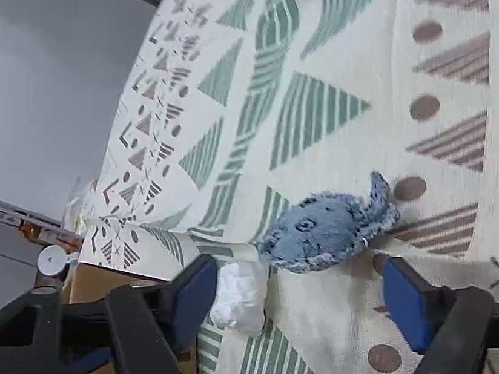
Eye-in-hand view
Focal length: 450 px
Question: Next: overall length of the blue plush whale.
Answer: Approximately 0.066 metres.

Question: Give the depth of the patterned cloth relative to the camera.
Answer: The patterned cloth sits about 0.229 metres away.

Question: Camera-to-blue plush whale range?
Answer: Maybe 0.202 metres.

